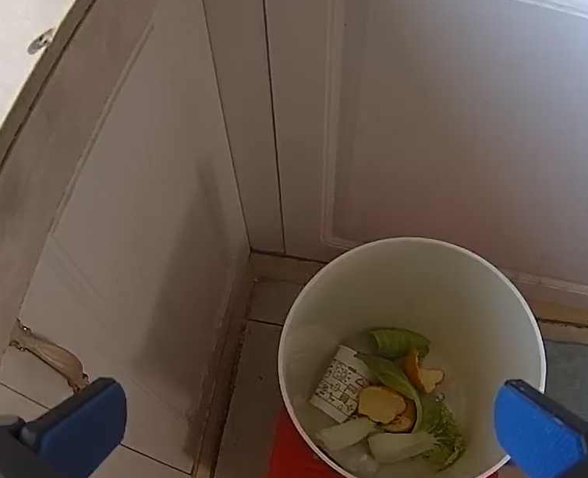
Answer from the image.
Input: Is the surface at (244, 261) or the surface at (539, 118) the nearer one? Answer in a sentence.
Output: Of the surface at (539, 118) and the surface at (244, 261), the one nearer the lens is the surface at (539, 118).
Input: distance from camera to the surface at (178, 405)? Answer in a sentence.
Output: The image puts the surface at (178, 405) at a depth of 0.690 metres.
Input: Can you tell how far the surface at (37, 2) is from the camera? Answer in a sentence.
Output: Looking through the camera, the surface at (37, 2) is about 0.207 metres away.
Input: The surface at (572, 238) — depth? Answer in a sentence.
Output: The surface at (572, 238) appears at a camera distance of 0.725 metres.
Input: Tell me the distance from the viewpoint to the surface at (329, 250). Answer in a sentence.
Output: Relative to the camera, the surface at (329, 250) sits at a depth of 0.924 metres.
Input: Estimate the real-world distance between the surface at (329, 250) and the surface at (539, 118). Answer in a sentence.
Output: The segment joining the surface at (329, 250) and the surface at (539, 118) has a length of 0.446 metres.
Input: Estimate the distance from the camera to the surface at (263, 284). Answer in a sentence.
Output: The estimated depth of the surface at (263, 284) from the camera is 1.006 metres.
